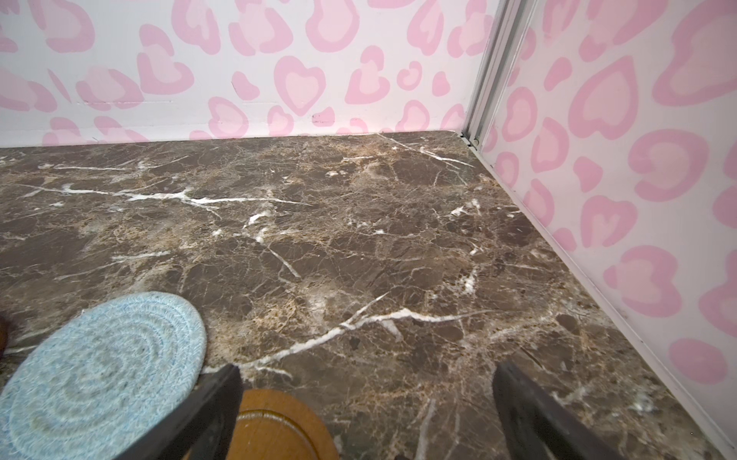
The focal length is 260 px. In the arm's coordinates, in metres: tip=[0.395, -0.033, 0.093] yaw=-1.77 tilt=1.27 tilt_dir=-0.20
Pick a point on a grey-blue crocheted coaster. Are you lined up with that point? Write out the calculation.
Grey-blue crocheted coaster: pixel (113, 371)
Going straight down, the gripper lands at: (362, 432)
Gap right in the picture ≈ -0.159 m
Gap up in the picture ≈ 0.024 m
Picture right, in the arm's axes = (cos(yaw), sin(yaw)) = (cos(-1.77), sin(-1.77)) = (-0.198, -0.980)
Picture up, in the arm's axes = (-sin(yaw), cos(yaw)) = (0.980, -0.198)
Move = gap right × picture right + gap up × picture up = -0.159 × (-0.198, -0.980) + 0.024 × (0.980, -0.198) = (0.055, 0.151) m
Goal = tip + move = (0.395, -0.033) + (0.055, 0.151) = (0.450, 0.118) m
Length of the move = √(0.055² + 0.151²) = 0.161 m
Lined up (within 0.02 m)? 0.161 ≥ 0.02, so no
